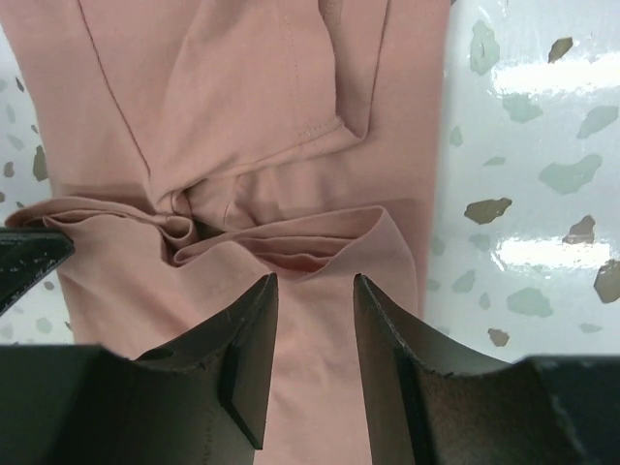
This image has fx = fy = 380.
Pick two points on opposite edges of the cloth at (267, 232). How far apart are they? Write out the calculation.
True span: about 19.3 cm
Edge pixels: (67, 232), (429, 232)
Span in pixels = 429 - 67 = 362 px
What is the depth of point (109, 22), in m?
0.189
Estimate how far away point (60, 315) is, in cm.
29.4
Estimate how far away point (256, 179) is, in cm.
19.5
